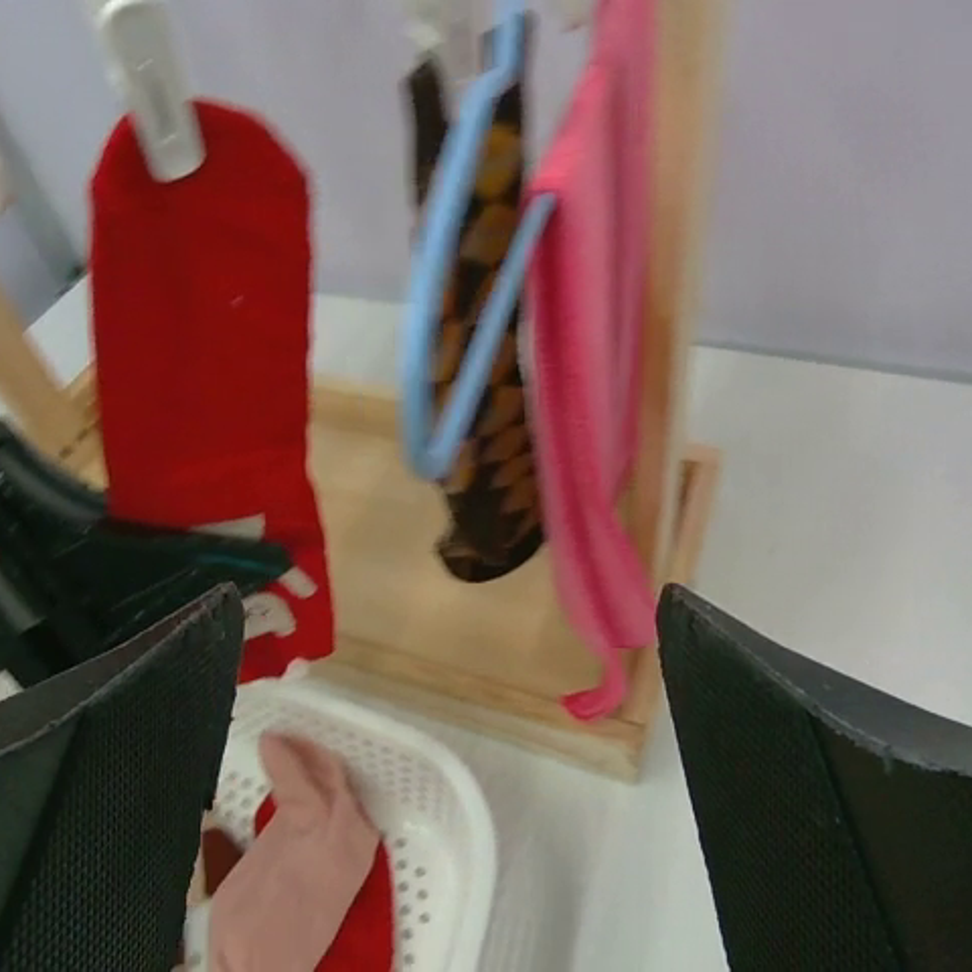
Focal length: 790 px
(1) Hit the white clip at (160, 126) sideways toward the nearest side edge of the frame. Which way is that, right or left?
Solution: Left.
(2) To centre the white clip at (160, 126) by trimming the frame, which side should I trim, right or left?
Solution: Right.
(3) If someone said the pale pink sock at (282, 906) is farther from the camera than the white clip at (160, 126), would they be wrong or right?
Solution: Right.
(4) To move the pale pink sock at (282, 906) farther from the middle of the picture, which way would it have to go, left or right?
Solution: Left.
